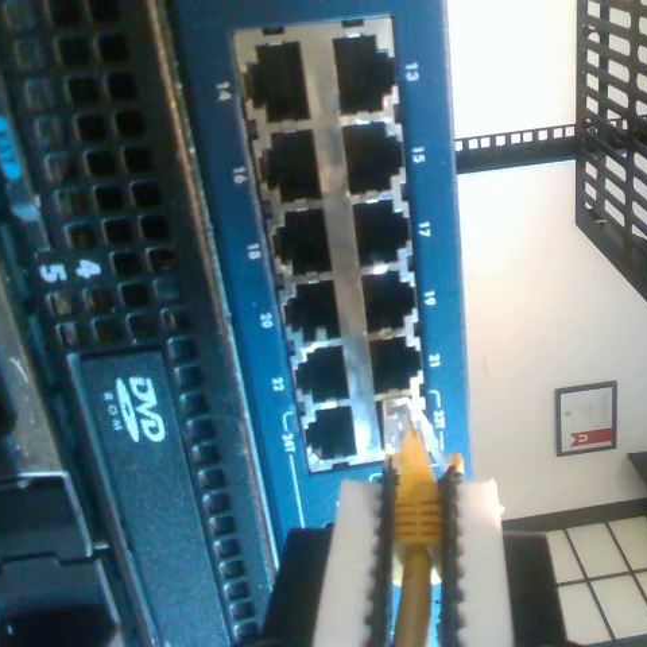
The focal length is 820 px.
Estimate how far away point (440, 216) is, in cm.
15.2
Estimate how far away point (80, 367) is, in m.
0.14
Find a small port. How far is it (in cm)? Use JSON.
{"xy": [367, 70], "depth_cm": 13.8}
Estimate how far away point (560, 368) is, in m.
3.67
